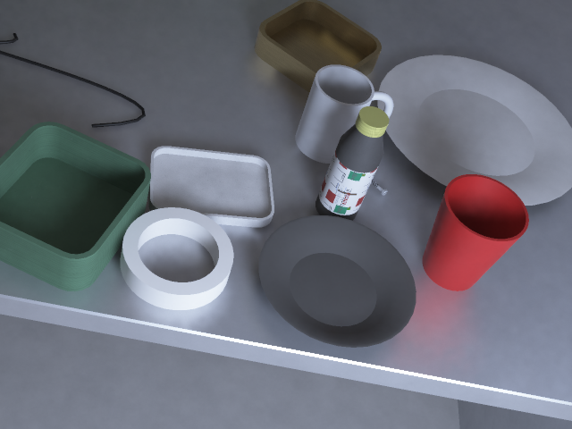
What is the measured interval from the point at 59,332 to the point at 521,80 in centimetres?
111.9

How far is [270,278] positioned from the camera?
814mm

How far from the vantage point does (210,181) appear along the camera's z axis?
2.942 ft

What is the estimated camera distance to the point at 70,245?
80.1 cm

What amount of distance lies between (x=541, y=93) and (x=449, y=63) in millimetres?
136

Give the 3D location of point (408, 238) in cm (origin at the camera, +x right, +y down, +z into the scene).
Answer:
(13.1, 2.5, 91.5)

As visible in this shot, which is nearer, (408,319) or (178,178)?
(408,319)

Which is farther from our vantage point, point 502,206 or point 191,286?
point 502,206

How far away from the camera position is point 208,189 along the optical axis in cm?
89.0

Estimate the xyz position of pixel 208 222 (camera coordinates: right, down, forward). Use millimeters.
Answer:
(-75, 7, 832)

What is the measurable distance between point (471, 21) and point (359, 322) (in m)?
0.589

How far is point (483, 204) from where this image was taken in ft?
2.874

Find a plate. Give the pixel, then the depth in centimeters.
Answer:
(337, 281), 84.8 centimeters

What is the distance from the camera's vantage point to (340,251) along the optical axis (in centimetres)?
87.2

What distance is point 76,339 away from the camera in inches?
71.16

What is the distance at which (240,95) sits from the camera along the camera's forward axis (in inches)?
39.51

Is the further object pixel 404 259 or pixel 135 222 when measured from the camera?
pixel 404 259

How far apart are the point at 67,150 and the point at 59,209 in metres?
0.065
